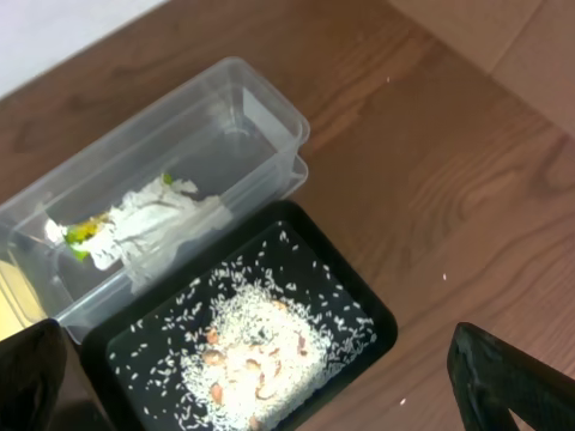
Of the surface at (244, 292) and the surface at (410, 23), the lower depth value goes to the surface at (244, 292).
The distance between the camera and the surface at (400, 217) comes out to 46.5 cm.
Between the surface at (248, 205) and the surface at (496, 137), the greater distance from the camera belongs to the surface at (496, 137).
The depth of the surface at (315, 109) exceeds that of the surface at (353, 382) by 12.3 cm.
The Euclidean distance from the surface at (400, 217) to the surface at (248, 205) measures 17.9 cm.
